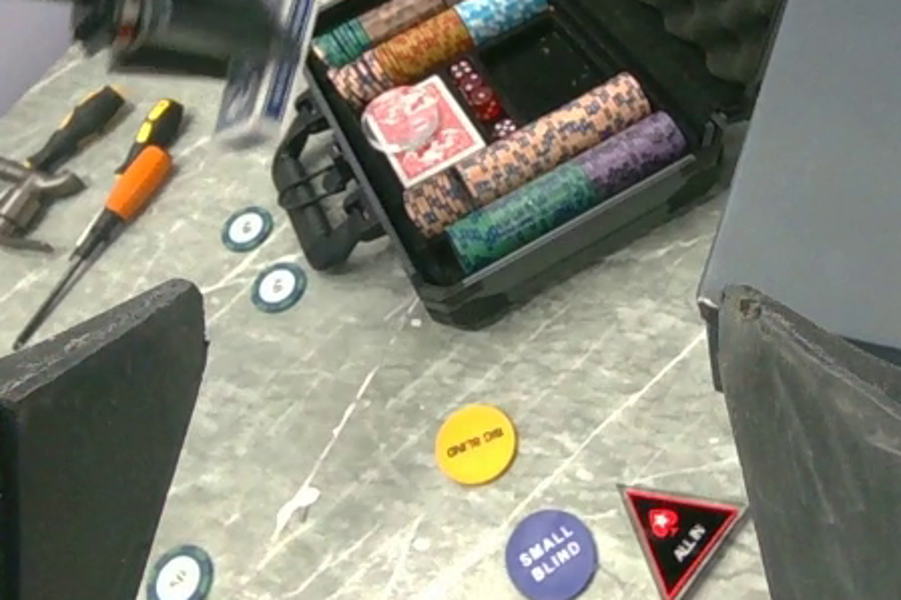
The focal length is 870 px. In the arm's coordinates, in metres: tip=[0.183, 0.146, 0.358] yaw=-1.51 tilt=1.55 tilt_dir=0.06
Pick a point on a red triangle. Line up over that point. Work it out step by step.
Red triangle: pixel (683, 524)
Where the gripper would land: (515, 408)
Offset right in the image ≈ 0.018 m
Offset up in the image ≈ 0.070 m, ignoring height (the point only appears below the landing spot because of the viewpoint)
Image right, in the arm's axes = (cos(yaw), sin(yaw)) = (cos(-1.51), sin(-1.51)) = (0.061, -0.998)
Image up, in the arm's axes = (-sin(yaw), cos(yaw)) = (0.998, 0.061)
Move = offset right × image right + offset up × image up = 0.018 × (0.061, -0.998) + 0.070 × (0.998, 0.061) = (0.071, -0.014) m
New position = tip + move = (0.183, 0.146) + (0.071, -0.014) = (0.254, 0.132) m
Distance to move = √(0.071² + (-0.014)²) = 0.072 m
Lined up before the move (within 0.02 m)? 0.072 ≥ 0.02, so no
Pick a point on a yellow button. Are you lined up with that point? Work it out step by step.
Yellow button: pixel (476, 434)
Where the gripper would land: (515, 408)
Offset right in the image ≈ -0.094 m
Offset up in the image ≈ 0.132 m, ignoring height (the point only appears below the landing spot because of the viewpoint)
Image right, in the arm's axes = (cos(yaw), sin(yaw)) = (cos(-1.51), sin(-1.51)) = (0.061, -0.998)
Image up, in the arm's axes = (-sin(yaw), cos(yaw)) = (0.998, 0.061)
Move = offset right × image right + offset up × image up = -0.094 × (0.061, -0.998) + 0.132 × (0.998, 0.061) = (0.126, 0.102) m
New position = tip + move = (0.183, 0.146) + (0.126, 0.102) = (0.309, 0.248) m
Distance to move = √(0.126² + 0.102²) = 0.162 m
Lined up (within 0.02 m)? 0.162 ≥ 0.02, so no
